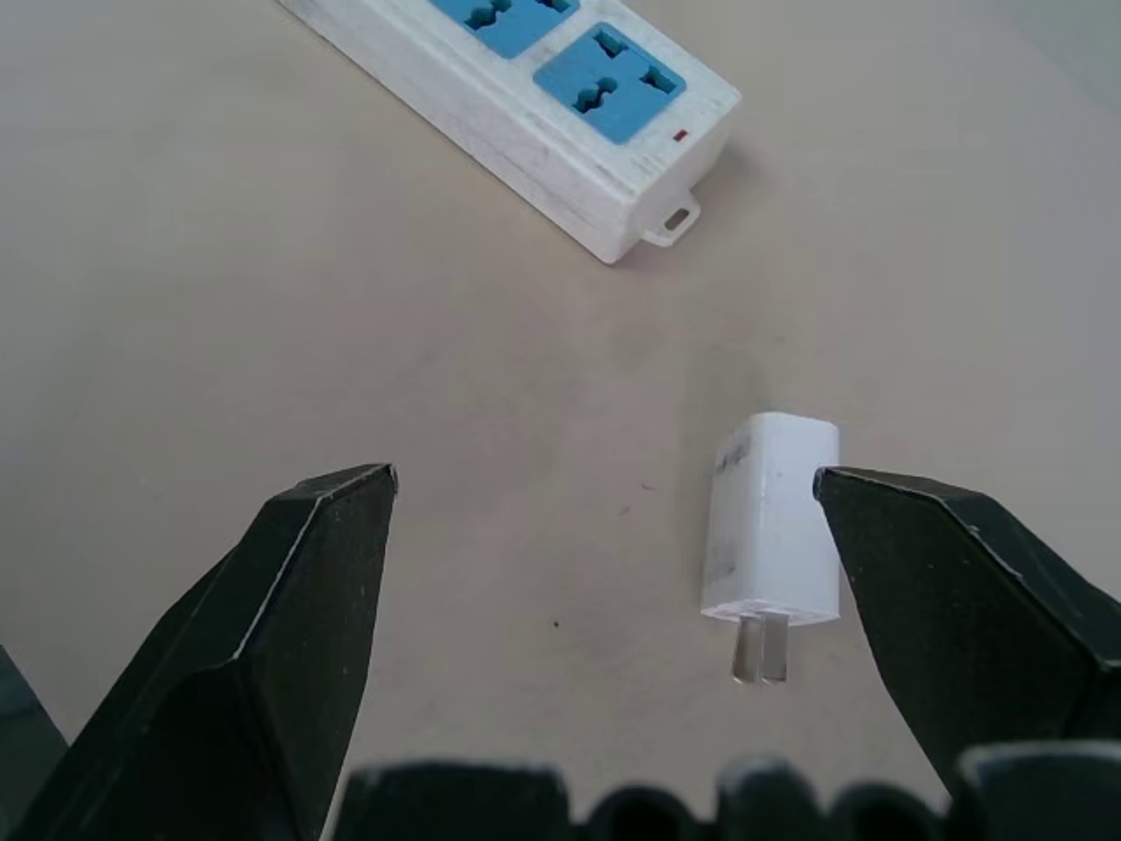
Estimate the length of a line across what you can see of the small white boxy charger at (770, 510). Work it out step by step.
Physical span ≈ 6.6 cm
Endpoints: (770, 412), (770, 682)
Span in the image = 682 - 412 = 270 px
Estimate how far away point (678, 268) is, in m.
0.221
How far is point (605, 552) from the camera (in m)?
0.184
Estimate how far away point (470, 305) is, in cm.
20.6
